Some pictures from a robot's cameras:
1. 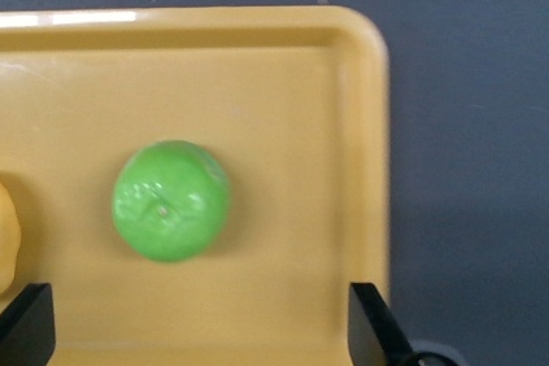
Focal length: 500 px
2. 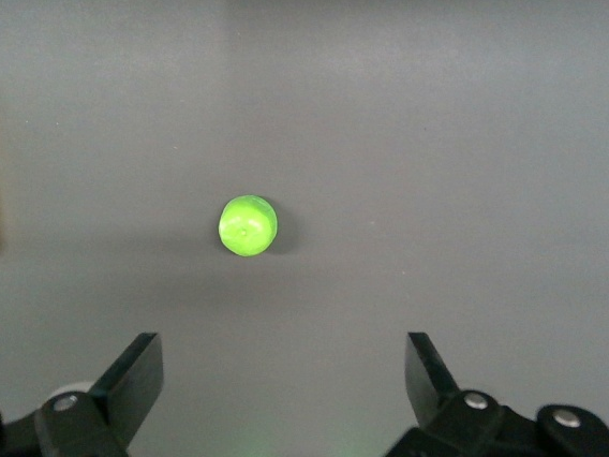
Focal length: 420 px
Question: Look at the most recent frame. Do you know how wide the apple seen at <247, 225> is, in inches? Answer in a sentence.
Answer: My estimate is 3.0 inches.

